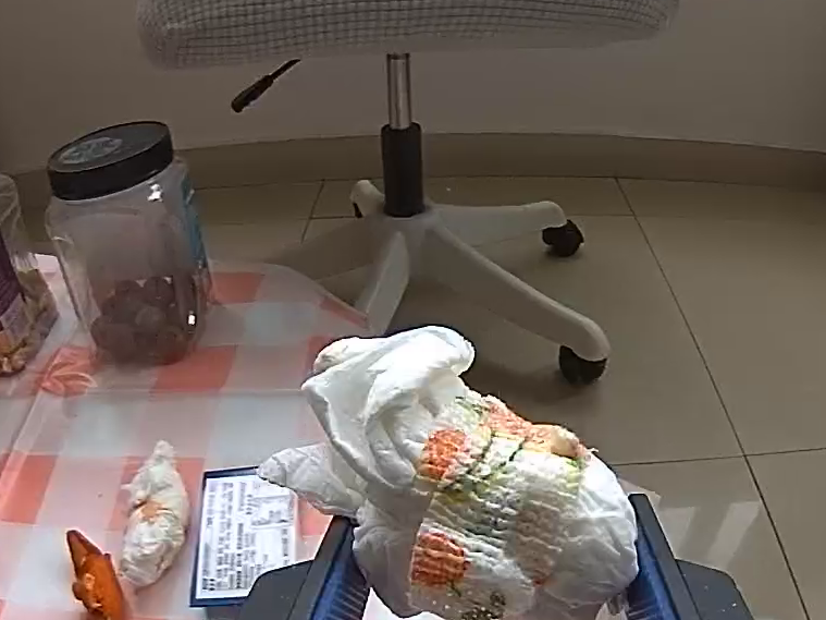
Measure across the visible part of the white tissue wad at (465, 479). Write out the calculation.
Physical size ~ 3.6 cm
Endpoints: (372, 585), (520, 417)
Size in the image = sqrt((520 - 372)**2 + (585 - 417)**2) = 224 px
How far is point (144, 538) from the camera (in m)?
0.305
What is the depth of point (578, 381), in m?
0.846
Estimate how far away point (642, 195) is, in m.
1.278
